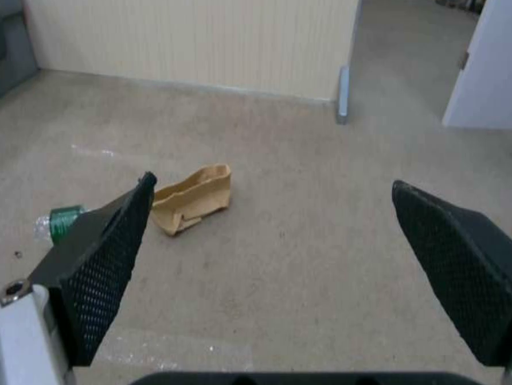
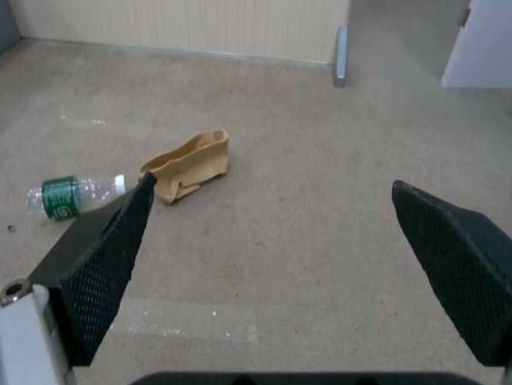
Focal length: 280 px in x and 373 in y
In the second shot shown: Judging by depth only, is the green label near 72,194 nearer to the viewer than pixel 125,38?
Yes
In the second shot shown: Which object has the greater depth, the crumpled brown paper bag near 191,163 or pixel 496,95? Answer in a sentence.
Pixel 496,95 is more distant.
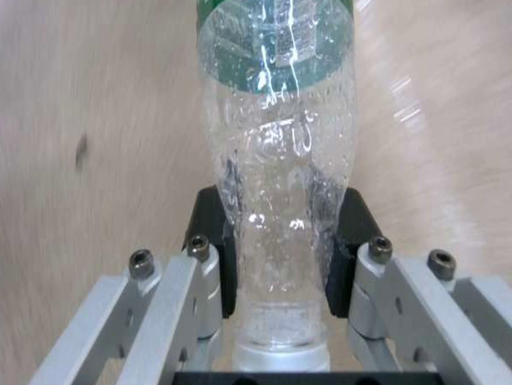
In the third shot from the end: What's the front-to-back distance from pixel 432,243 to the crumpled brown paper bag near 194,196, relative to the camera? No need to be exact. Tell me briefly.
Around 524 mm deeper.
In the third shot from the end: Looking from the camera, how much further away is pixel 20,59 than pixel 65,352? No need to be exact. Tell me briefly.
By about 955 mm.
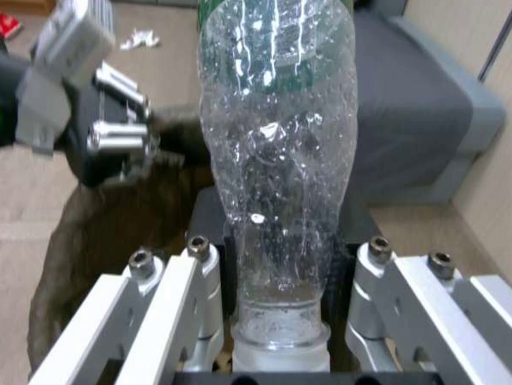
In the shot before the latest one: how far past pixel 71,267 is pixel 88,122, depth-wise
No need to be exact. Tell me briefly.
Roughly 32 mm farther from the camera.
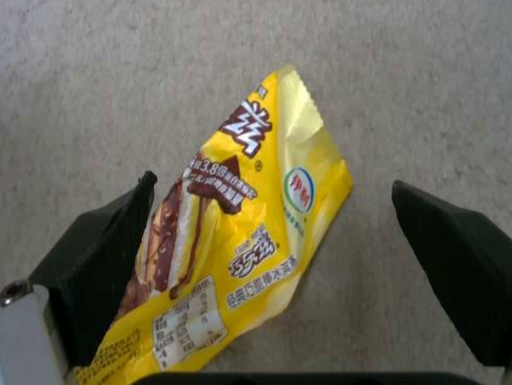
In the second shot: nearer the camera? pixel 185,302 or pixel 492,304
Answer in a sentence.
Pixel 492,304 sits closer.
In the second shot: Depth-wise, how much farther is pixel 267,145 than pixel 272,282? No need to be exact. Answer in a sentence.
The gap is 247 mm.
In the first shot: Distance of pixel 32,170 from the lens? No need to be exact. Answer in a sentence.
That's 728 mm.
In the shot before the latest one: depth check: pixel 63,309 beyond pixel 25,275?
No
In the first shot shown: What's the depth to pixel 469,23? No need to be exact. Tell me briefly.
Somewhere near 2247 mm.
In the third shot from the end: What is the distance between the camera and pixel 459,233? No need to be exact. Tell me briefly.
Close to 204 mm.
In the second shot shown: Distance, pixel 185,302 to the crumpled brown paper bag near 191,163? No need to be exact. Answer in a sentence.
They're about 233 mm apart.
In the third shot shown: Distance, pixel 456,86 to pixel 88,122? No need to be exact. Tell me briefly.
~307 mm
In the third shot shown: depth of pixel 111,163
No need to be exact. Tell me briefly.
Roughly 208 mm.
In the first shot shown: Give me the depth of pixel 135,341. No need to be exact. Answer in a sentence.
It's roughly 453 mm from the lens.
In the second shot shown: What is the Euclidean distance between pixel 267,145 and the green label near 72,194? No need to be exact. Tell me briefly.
Roughly 444 mm.
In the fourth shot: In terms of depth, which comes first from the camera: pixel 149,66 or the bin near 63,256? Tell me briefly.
Looks like the bin near 63,256.
